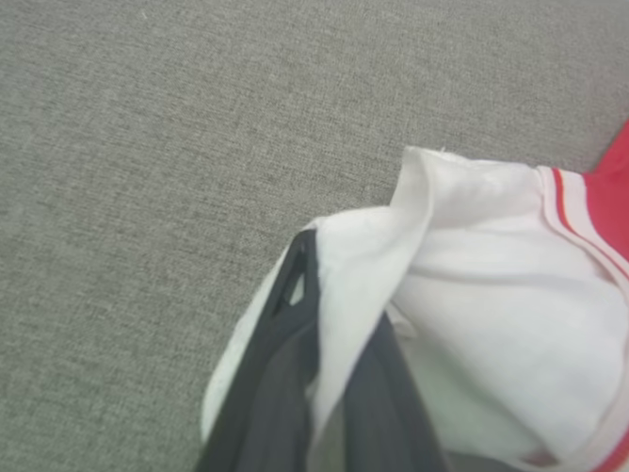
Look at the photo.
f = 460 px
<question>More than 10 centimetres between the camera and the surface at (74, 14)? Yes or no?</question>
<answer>yes</answer>
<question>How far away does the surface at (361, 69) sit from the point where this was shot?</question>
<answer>21.0 centimetres</answer>
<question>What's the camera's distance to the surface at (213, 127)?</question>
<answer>17.7 centimetres</answer>
